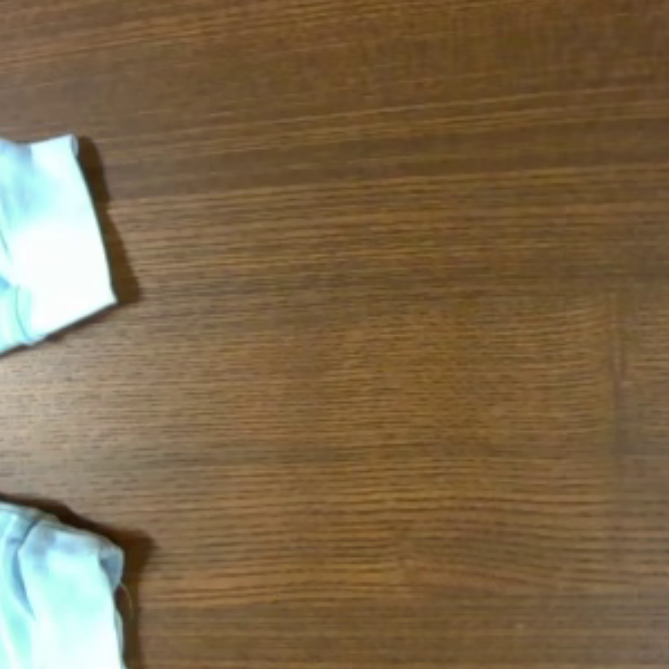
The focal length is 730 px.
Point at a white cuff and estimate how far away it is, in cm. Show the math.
Pixel: (36, 179)
Edges: (32, 146), (71, 323)
Size in the image = sqrt((71 - 32)^2 + (323 - 146)^2) = 181 px
Real size: about 6.9 cm
Depth = focal length * real size / size in the image = 730 * 6.9 / 181 = 27.8 cm
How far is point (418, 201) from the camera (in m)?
0.257
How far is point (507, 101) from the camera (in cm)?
25.4
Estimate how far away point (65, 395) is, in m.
0.271
